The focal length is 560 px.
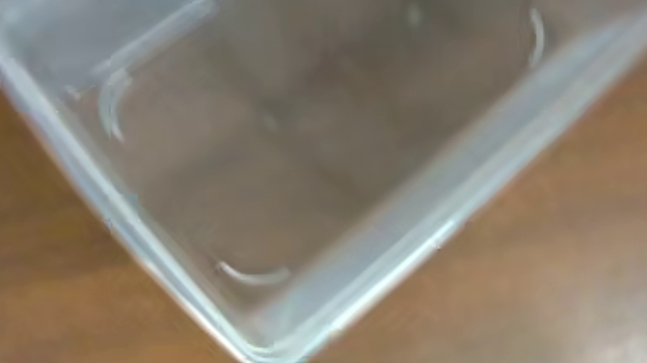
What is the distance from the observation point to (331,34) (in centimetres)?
35.0

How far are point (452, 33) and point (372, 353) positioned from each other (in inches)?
8.37

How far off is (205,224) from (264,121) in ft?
0.229

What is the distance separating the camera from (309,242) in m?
0.328

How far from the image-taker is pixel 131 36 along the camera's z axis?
31.7cm

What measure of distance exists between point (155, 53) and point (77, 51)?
4.8 centimetres

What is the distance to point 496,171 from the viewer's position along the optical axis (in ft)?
0.834

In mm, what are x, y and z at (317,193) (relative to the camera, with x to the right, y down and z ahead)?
(-4, 7, 333)

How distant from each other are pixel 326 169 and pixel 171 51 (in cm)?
11.4

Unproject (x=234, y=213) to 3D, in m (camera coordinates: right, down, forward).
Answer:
(-0.052, 0.019, 0.320)

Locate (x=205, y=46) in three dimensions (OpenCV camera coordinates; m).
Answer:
(-0.070, -0.079, 0.331)

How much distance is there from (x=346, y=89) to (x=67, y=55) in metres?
0.158

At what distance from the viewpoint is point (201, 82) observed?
327mm

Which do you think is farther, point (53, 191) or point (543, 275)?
point (543, 275)

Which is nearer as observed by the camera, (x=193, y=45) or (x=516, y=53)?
(x=193, y=45)

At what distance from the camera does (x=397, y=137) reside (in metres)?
0.350

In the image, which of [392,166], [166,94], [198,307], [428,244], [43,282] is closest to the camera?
[198,307]

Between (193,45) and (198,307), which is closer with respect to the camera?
(198,307)

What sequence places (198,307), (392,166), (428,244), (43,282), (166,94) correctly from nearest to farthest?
1. (198,307)
2. (428,244)
3. (43,282)
4. (166,94)
5. (392,166)

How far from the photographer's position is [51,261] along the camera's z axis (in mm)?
295

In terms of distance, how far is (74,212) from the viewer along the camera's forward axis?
0.301 metres

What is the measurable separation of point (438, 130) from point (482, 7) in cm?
9.4

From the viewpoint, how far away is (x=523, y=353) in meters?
0.348
